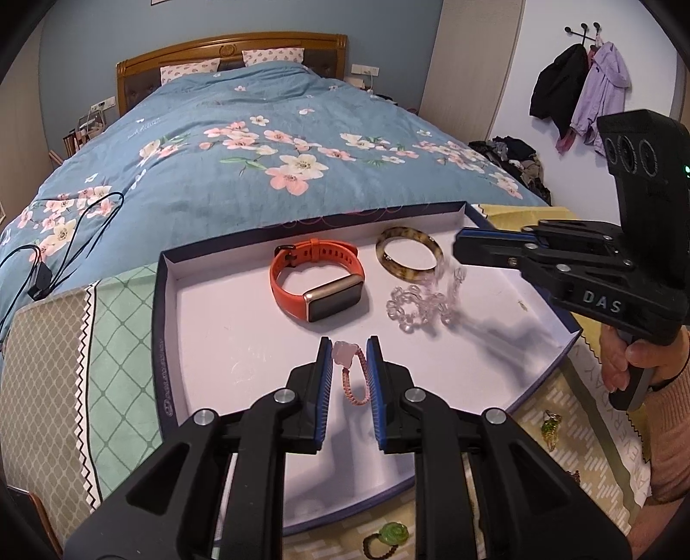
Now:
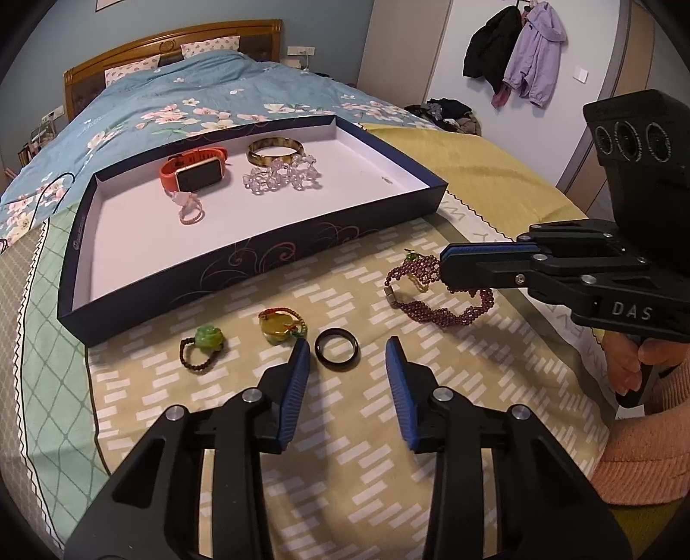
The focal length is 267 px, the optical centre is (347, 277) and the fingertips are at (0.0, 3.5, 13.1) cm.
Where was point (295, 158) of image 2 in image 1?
[437, 269]
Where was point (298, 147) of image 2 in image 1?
[435, 248]
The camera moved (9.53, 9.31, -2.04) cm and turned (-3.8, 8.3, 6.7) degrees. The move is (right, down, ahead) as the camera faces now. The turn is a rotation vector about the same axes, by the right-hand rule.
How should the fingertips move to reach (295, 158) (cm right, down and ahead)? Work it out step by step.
Match in image 1: (437, 269)
Lens distortion: too large to triangulate
Estimated depth ≈ 23.2 cm
Right of the camera ≈ -5.0 cm
Down from the camera ≈ -11.4 cm
Offset = (right, down, depth) - fingertips = (-5.0, -11.4, 23.2) - (0.0, 3.5, 13.1) = (-5.0, -14.9, 10.1) cm
If I closed now, would that point be between the fingertips? no
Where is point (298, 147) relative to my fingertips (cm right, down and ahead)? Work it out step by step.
Match in image 1: (435, 248)
Lens distortion: too large to triangulate
Estimated depth ≈ 26.3 cm
Right of the camera ≈ -5.4 cm
Down from the camera ≈ -14.3 cm
Offset = (right, down, depth) - fingertips = (-5.4, -14.3, 26.3) - (0.0, 3.5, 13.1) = (-5.4, -17.8, 13.2) cm
If I closed now, would that point be between the fingertips? no
